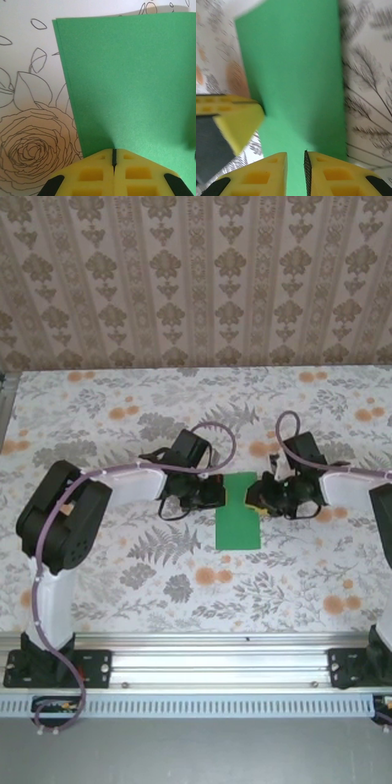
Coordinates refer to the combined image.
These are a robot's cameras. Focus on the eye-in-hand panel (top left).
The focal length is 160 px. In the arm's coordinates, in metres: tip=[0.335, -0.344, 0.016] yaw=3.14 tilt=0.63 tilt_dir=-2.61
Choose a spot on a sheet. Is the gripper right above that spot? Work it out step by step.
Sheet: at (130, 81)
Spot straight below the gripper: (113, 156)
Error right in the image ≈ 0.011 m
Error up in the image ≈ 0.043 m
Image right, in the arm's axes = (cos(yaw), sin(yaw)) = (cos(3.14), sin(3.14)) = (-1.000, 0.002)
Image up, in the arm's axes = (-sin(yaw), cos(yaw)) = (-0.002, -1.000)
Move = error right × image right + error up × image up = 0.011 × (-1.000, 0.002) + 0.043 × (-0.002, -1.000) = (-0.011, -0.043) m
New position = tip + move = (0.335, -0.344) + (-0.011, -0.043) = (0.324, -0.387) m
Length of the move = √((-0.011)² + (-0.043)²) = 0.044 m
Lined up (within 0.02 m)? 0.044 ≥ 0.02, so no
